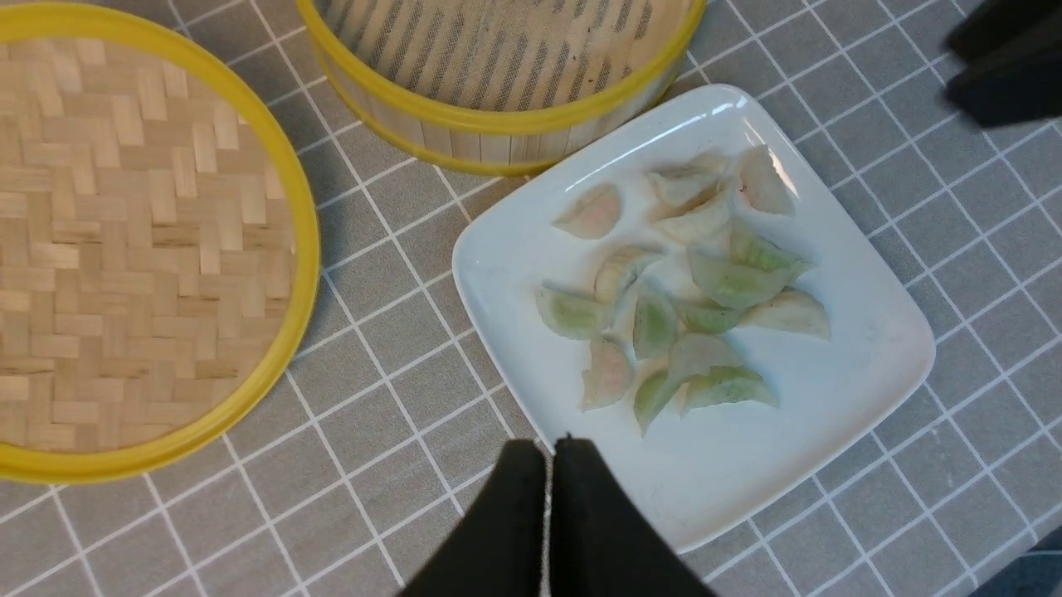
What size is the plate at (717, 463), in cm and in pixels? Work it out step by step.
Real size ≈ 24.1 cm
Edge pixels: (569, 157), (808, 476)
Size in pixels = √((808 − 569)² + (476 − 157)²) = 399 px
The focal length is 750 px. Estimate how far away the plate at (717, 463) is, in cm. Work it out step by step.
Depth = focal length × real size / size in pixels = 750 × 24.1 / 399 = 45.3 cm
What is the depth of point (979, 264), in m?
0.495
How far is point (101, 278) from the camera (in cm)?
43.9
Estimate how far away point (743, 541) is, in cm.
44.1
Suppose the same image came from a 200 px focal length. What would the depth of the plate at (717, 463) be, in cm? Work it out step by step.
Depth = focal length × real size / size in pixels = 200 × 24.1 / 399 = 12.1 cm
